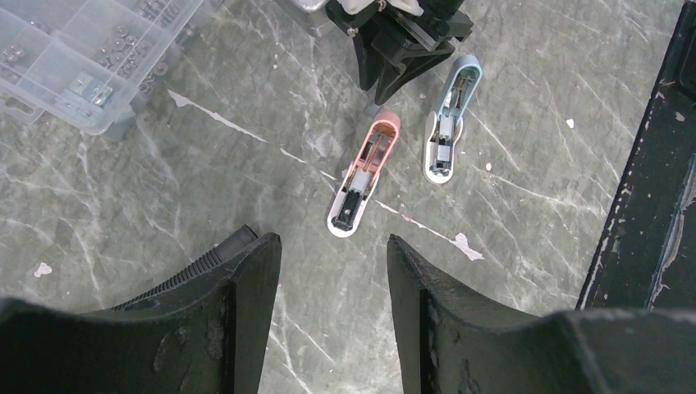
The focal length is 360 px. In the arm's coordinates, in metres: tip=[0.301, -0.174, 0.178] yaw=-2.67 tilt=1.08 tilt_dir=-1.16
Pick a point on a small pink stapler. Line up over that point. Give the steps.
Small pink stapler: pixel (361, 180)
Going straight down, the gripper lands at: (320, 255)
Error right in the image ≈ 0.034 m
Error up in the image ≈ 0.065 m
Image right, in the arm's axes = (cos(yaw), sin(yaw)) = (cos(-2.67), sin(-2.67)) = (-0.891, -0.454)
Image up, in the arm's axes = (-sin(yaw), cos(yaw)) = (0.454, -0.891)
Move = error right * image right + error up * image up = 0.034 * (-0.891, -0.454) + 0.065 * (0.454, -0.891) = (-0.001, -0.073) m
New position = tip + move = (0.301, -0.174) + (-0.001, -0.073) = (0.300, -0.247) m
Length of the move = sqrt((-0.001)^2 + (-0.073)^2) = 0.073 m
Lined up already (within 0.02 m)? 0.073 >= 0.02, so no
